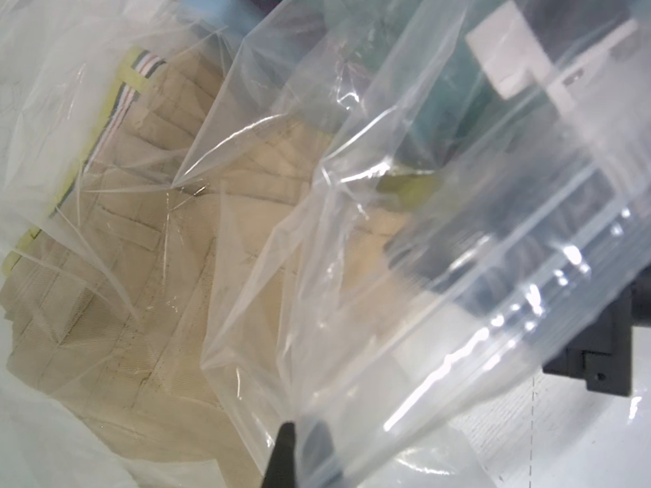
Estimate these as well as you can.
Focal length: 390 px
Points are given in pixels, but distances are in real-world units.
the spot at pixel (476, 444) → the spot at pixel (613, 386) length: 0.16 meters.
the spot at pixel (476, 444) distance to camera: 0.31 meters.
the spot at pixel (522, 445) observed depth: 0.30 meters.
